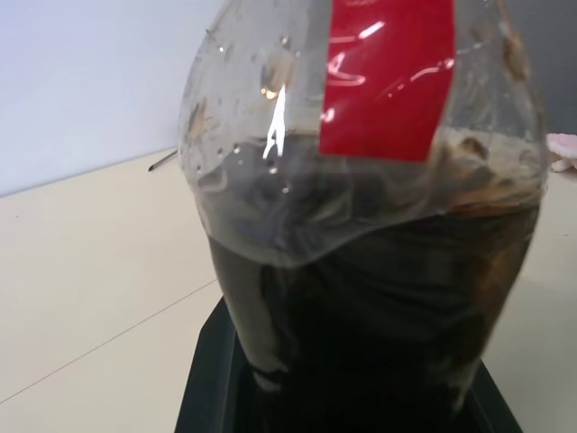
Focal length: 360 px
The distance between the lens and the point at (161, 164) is 21 in.
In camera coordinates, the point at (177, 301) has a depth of 10 in.
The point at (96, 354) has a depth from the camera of 8 in.
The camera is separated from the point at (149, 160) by 22 in.
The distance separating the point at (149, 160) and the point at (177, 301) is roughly 15 in.
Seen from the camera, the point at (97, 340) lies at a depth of 9 in.
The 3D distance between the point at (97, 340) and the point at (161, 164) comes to 14 in.
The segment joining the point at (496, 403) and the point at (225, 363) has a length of 2 in.
